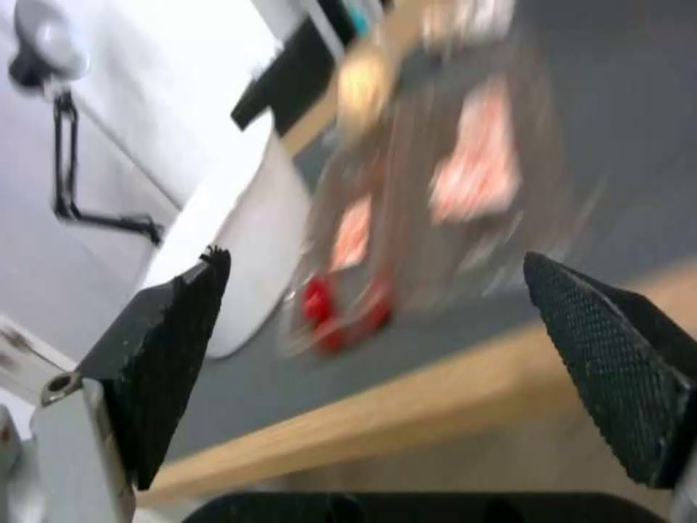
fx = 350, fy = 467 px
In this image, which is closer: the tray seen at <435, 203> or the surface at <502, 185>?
the surface at <502, 185>
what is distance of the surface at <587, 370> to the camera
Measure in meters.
0.093 meters
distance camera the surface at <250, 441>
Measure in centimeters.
29.9 centimeters
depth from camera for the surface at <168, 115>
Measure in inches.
36.4 inches
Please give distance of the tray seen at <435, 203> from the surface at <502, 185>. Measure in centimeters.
5.4 centimeters
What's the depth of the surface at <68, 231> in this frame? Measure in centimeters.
118.0 centimeters
